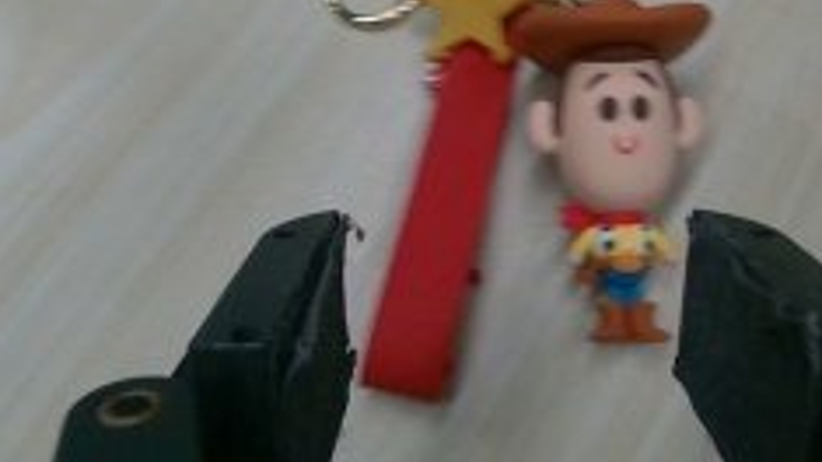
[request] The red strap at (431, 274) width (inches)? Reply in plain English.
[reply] The width across the red strap at (431, 274) works out to 0.6 inches.
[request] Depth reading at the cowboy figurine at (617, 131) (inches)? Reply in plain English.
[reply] The camera is separated from the cowboy figurine at (617, 131) by 5.8 inches.
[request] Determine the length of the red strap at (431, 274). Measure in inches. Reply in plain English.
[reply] The physical length of the red strap at (431, 274) comes to roughly 3.0 inches.
